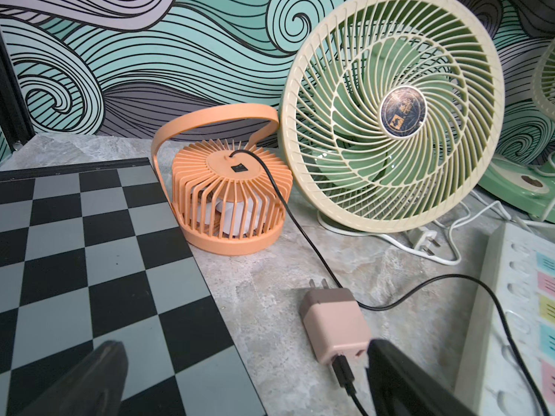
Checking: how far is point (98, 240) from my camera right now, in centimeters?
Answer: 17.4 centimeters
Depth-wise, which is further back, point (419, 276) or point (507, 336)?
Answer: point (419, 276)
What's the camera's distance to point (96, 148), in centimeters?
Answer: 33.8 centimeters
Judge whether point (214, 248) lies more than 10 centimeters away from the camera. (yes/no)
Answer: yes
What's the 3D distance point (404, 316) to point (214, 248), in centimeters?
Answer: 18.0 centimeters
